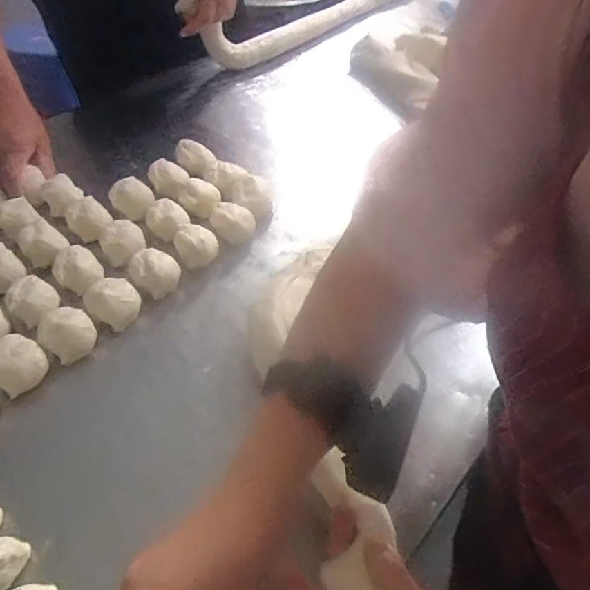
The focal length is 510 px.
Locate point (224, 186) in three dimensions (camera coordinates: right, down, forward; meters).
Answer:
(-0.091, -0.138, 0.657)

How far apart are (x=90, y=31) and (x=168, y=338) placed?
53.9cm

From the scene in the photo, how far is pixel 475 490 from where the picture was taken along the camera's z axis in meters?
0.409

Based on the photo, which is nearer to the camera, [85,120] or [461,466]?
[461,466]

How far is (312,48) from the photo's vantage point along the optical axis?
1.077m

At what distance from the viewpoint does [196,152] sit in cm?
69.4

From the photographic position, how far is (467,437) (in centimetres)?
44.6

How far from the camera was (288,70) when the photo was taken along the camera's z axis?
40.66 inches

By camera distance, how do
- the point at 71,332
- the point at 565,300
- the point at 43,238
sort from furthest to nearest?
the point at 43,238 → the point at 71,332 → the point at 565,300

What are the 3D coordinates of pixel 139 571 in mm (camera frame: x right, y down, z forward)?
(-85, 151, 280)

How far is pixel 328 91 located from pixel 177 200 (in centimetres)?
67.2

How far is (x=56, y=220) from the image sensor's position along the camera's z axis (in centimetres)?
63.2

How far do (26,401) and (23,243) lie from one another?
200mm

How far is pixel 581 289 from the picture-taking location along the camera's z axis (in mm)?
207

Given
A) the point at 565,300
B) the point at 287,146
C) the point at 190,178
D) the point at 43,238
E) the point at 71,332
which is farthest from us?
the point at 287,146

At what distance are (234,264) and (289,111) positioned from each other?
0.610 m

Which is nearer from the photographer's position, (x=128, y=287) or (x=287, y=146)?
(x=128, y=287)

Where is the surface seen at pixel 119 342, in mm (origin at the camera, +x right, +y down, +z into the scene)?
(-179, 48, 523)

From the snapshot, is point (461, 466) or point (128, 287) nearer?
point (461, 466)

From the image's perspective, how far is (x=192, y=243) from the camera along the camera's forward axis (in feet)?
1.877

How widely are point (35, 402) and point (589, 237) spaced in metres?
0.455

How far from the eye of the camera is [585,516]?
0.656 ft

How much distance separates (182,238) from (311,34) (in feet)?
2.364
